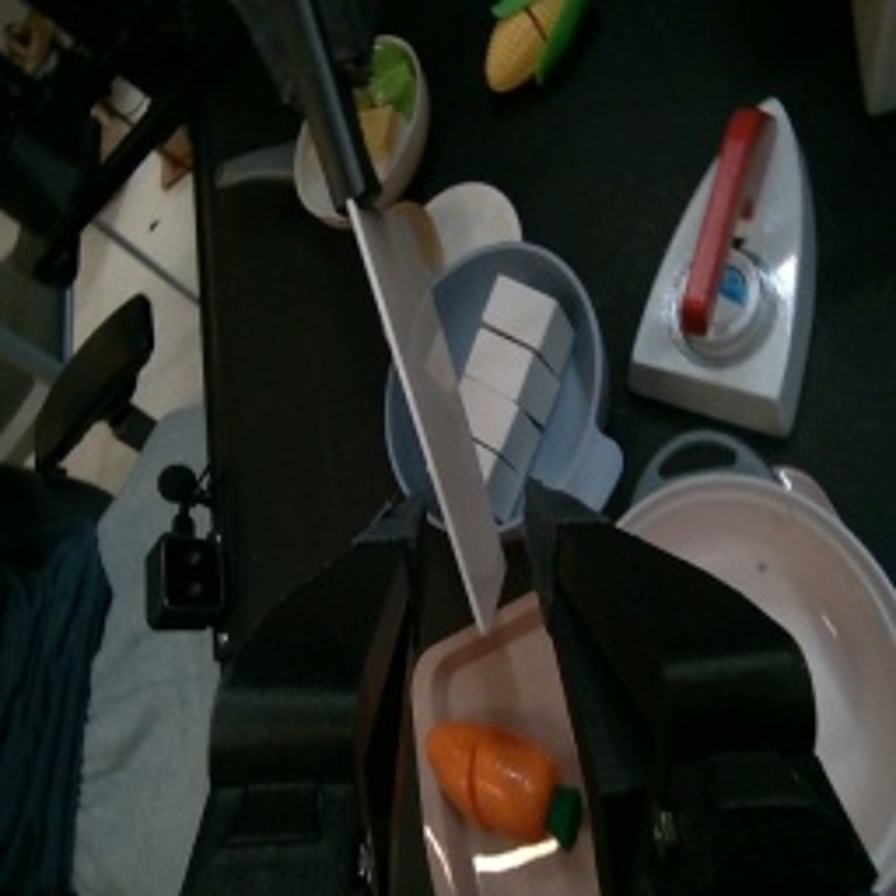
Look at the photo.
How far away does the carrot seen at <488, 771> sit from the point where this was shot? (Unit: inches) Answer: 9.9 in
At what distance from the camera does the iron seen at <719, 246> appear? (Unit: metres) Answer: 0.211 m
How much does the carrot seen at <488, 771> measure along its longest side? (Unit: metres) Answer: 0.076 m
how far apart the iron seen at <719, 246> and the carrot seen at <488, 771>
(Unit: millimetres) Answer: 195 mm
